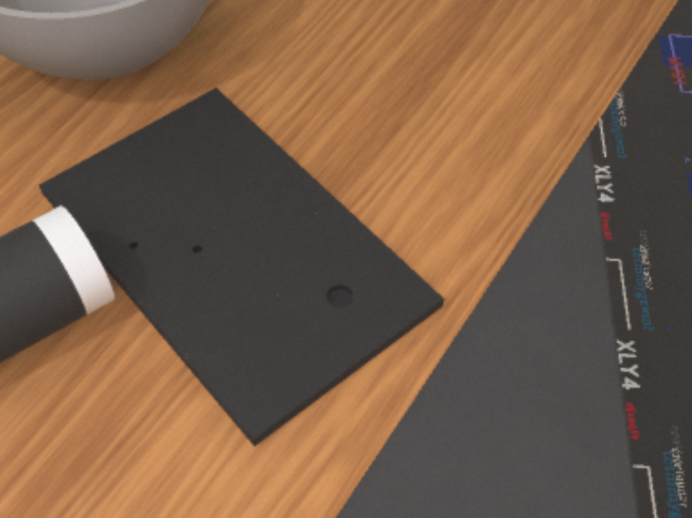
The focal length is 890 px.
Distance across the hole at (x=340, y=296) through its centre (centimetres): 1.4
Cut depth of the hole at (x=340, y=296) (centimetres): 0.4
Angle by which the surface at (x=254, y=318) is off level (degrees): 0
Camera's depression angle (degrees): 54
